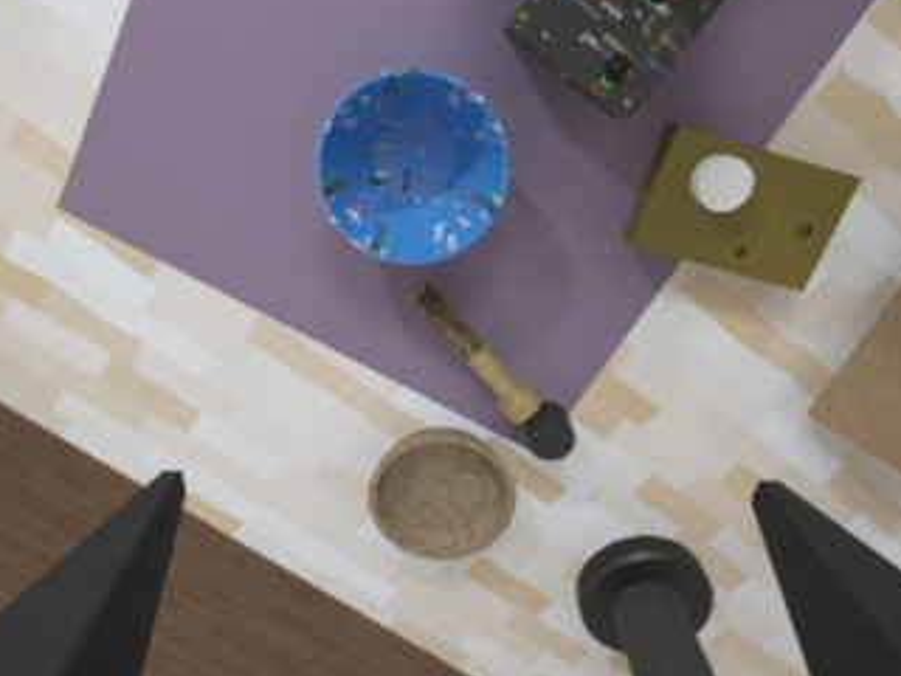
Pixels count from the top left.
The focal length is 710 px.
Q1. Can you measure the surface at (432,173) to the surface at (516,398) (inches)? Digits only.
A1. 5.5

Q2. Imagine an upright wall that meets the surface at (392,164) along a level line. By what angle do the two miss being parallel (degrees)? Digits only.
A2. 89

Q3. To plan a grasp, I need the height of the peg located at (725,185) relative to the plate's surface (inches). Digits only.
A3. 0.5

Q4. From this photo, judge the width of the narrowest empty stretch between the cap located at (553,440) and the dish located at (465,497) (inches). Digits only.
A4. 0.8

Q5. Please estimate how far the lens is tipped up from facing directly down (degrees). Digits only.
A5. 22

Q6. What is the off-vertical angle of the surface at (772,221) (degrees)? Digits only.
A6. 90

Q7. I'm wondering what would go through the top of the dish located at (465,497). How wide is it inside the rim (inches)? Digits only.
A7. 3.4

